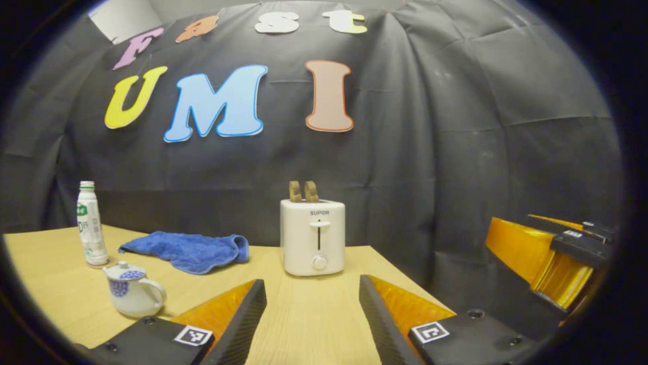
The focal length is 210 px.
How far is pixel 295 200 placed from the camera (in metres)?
0.49

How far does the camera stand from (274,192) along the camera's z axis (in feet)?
2.04

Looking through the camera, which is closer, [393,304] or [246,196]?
[393,304]

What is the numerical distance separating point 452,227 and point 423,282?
0.21 metres

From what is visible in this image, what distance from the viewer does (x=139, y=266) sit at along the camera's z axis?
28.9cm

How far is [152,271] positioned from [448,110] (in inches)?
34.70

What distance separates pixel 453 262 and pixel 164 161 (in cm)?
96.9

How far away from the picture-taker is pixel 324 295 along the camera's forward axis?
319 mm

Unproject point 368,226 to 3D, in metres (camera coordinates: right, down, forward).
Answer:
(0.147, 0.164, 0.665)

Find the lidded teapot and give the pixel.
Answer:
(134,288)

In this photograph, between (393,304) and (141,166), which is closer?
(393,304)

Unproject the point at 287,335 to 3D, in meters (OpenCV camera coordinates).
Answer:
(-0.040, 0.215, 0.192)

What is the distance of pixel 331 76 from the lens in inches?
26.89

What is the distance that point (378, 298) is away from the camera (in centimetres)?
10.5

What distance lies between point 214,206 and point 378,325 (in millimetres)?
623

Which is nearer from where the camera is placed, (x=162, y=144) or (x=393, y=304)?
(x=393, y=304)

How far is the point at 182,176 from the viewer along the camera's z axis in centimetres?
58.0

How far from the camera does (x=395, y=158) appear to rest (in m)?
0.66
